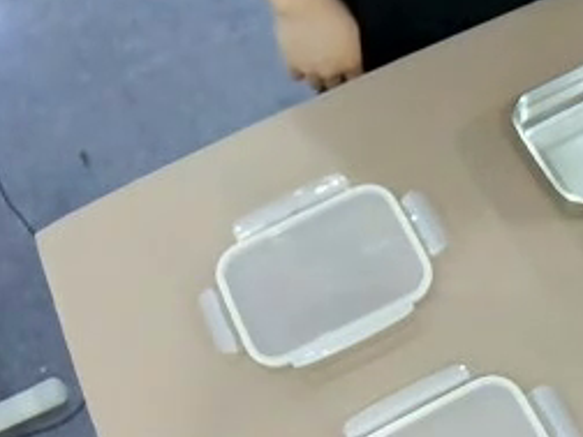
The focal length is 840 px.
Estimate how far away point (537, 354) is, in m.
0.744
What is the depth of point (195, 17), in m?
2.003
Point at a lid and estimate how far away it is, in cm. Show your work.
Position in the image: (329, 273)
Edge pixels: (230, 315), (412, 224)
Apparent size = sqrt((412 - 230)^2 + (315 - 224)^2) = 203 px
Real size ≈ 19.1 cm
Depth = focal length * real size / apparent size = 840 * 19.1 / 203 = 79.0 cm
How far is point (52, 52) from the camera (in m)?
2.005
